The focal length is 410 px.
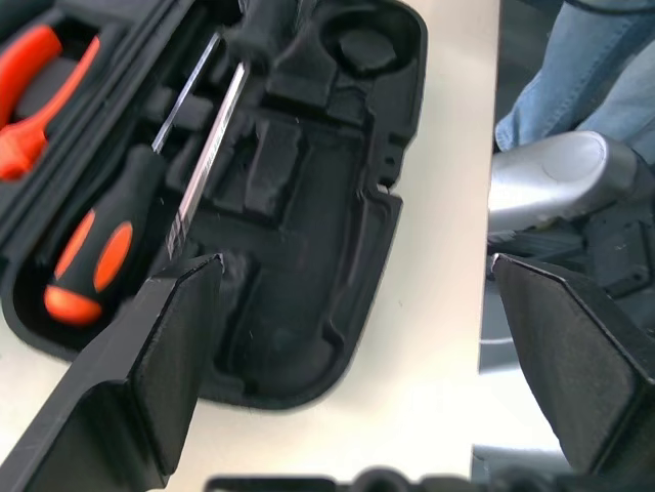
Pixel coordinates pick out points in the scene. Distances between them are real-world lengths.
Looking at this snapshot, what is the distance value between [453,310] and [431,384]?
1.48 inches

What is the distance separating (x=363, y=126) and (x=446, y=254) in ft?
0.27

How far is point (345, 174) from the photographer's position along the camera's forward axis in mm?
214

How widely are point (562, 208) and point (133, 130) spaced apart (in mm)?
385

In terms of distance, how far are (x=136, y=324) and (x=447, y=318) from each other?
156mm

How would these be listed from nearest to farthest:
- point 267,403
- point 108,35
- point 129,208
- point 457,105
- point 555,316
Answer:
point 555,316
point 267,403
point 129,208
point 108,35
point 457,105

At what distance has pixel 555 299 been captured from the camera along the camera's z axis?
0.251ft

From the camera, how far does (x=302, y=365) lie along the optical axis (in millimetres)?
161

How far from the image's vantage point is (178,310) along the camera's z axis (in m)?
0.07

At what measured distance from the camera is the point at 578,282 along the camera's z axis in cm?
7.4

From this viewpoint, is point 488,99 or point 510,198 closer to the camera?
point 488,99

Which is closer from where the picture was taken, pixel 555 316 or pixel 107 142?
pixel 555 316

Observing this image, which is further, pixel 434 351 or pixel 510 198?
pixel 510 198

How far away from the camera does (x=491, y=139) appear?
0.24 metres

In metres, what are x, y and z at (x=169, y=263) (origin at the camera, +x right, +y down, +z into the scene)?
(-0.069, 0.007, 0.176)

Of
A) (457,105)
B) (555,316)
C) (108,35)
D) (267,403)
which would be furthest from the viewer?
(457,105)

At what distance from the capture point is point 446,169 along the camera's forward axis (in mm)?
230

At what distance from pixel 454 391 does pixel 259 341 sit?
89 mm

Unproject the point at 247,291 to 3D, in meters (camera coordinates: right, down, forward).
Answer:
(-0.034, 0.019, 0.174)

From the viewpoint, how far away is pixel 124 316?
0.07 metres

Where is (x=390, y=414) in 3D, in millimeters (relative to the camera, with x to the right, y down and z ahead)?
(27, 71, 173)

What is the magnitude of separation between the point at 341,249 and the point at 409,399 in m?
0.07

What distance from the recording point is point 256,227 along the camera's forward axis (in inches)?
7.67
